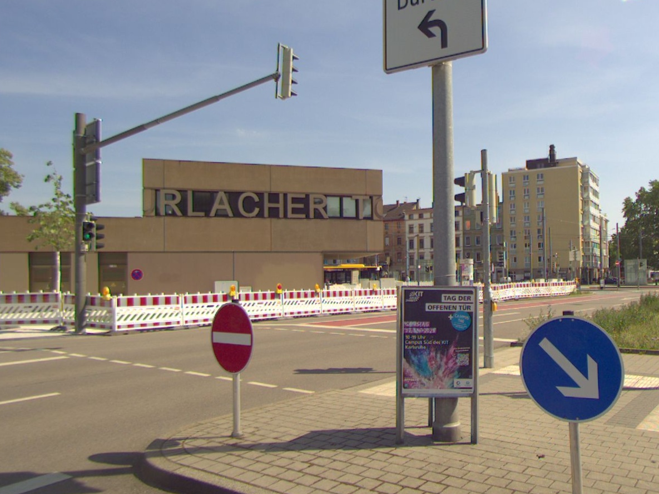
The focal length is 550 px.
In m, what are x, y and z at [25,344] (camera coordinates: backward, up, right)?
(-11.98, -1.90, -6.03)

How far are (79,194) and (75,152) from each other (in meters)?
1.16

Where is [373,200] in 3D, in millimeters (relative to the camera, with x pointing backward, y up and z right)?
(-32158, 2621, 2666)

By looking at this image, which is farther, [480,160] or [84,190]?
[84,190]

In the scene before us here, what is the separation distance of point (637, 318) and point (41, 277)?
89.5 ft

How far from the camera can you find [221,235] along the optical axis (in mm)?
30608

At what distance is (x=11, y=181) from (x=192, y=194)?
5051 centimetres

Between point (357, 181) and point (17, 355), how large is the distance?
2345 cm

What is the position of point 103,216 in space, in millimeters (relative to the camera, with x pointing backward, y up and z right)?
(-29694, 1469, -11215)

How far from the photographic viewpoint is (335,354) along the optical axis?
998 cm

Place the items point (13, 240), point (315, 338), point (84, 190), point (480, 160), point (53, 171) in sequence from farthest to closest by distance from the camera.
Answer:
point (13, 240), point (53, 171), point (84, 190), point (315, 338), point (480, 160)

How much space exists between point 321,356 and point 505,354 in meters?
3.29

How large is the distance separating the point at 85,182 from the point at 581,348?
14.9 metres

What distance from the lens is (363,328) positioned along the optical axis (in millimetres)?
14546

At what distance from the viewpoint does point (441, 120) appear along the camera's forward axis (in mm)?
4558

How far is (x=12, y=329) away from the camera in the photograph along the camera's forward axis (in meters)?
16.6

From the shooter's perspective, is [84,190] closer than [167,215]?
Yes

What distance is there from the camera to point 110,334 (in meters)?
14.0

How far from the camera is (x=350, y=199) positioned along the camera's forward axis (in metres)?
32.2

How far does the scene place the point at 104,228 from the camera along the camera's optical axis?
29.6 m

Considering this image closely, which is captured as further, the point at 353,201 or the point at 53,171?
the point at 353,201

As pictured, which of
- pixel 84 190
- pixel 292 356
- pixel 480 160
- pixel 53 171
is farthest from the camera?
pixel 53 171

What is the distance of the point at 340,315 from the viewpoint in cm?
1892
